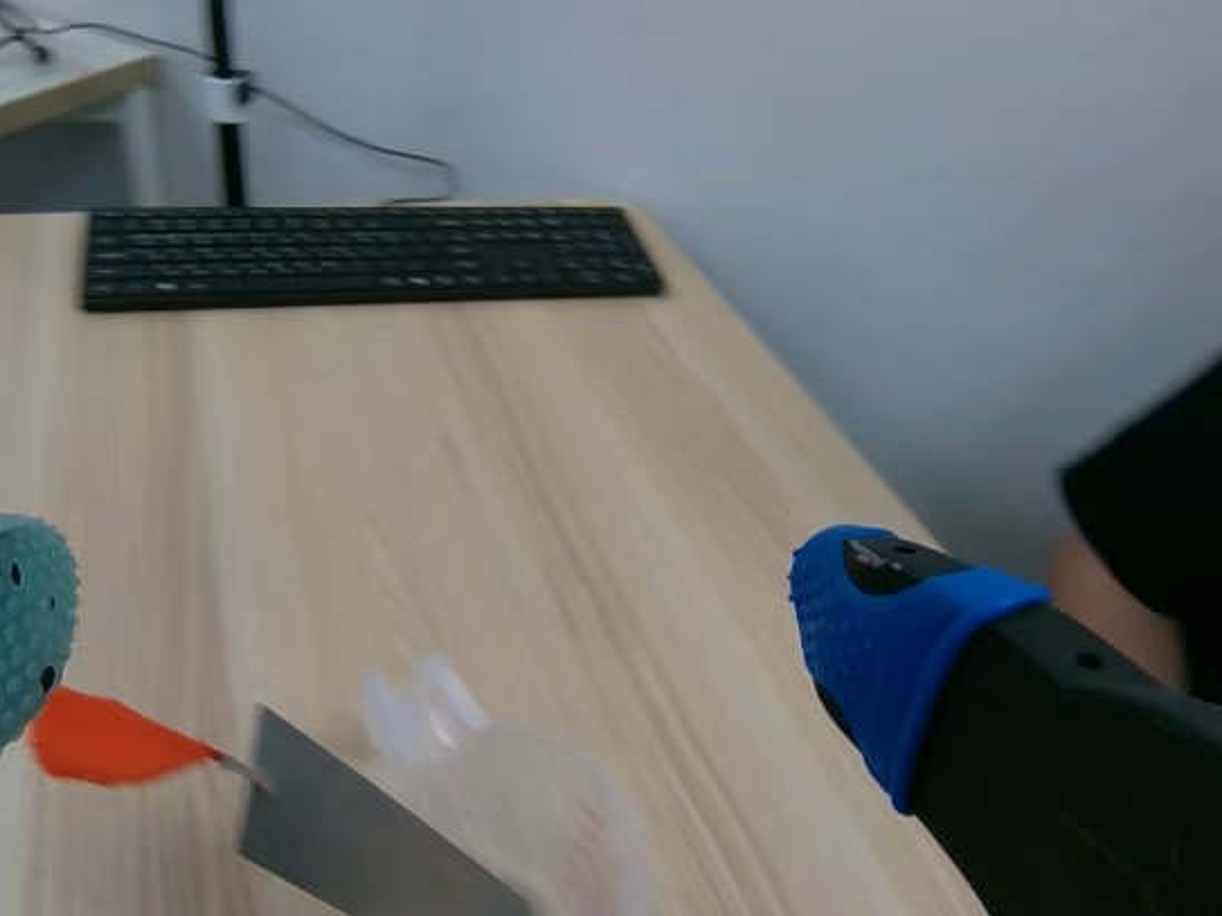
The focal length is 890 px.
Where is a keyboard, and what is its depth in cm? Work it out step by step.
Position in the image: (370, 253)
Edge pixels: (84, 260), (648, 256)
Size in the image = sqrt((648 - 84)^2 + (260 - 256)^2) = 564 px
Actual size: about 41.4 cm
Depth = focal length * actual size / size in the image = 890 * 41.4 / 564 = 65.3 cm
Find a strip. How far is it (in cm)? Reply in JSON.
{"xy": [379, 856], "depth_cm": 26.4}
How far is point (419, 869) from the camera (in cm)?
28.1
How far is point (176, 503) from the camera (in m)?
0.46
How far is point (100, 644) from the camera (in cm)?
39.5
